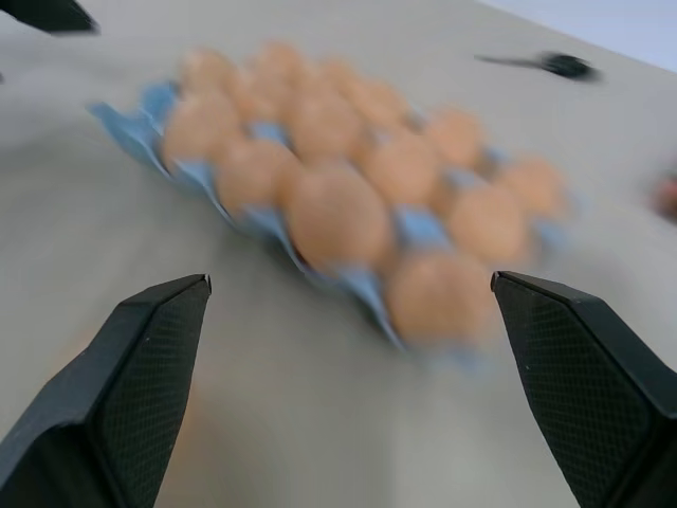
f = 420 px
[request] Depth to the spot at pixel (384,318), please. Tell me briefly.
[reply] 0.161 metres or so.
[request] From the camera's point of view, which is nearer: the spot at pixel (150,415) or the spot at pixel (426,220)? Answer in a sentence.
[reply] The nearer one is the spot at pixel (150,415).
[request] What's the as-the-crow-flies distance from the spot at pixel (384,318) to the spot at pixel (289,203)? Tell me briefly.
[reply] approx 0.060 metres
